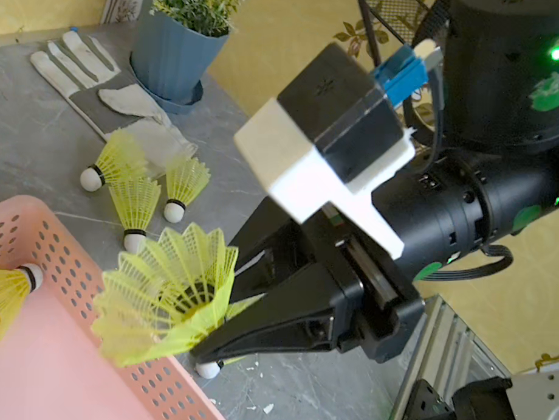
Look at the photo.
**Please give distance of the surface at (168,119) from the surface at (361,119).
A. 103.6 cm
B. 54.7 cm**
B

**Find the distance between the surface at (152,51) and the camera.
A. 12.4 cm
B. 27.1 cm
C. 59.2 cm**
C

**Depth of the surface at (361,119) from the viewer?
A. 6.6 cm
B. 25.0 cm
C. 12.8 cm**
C

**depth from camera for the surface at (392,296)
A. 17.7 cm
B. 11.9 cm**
A

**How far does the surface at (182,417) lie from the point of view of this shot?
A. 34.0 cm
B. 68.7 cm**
A

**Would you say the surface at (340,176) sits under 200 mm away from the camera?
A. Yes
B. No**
A

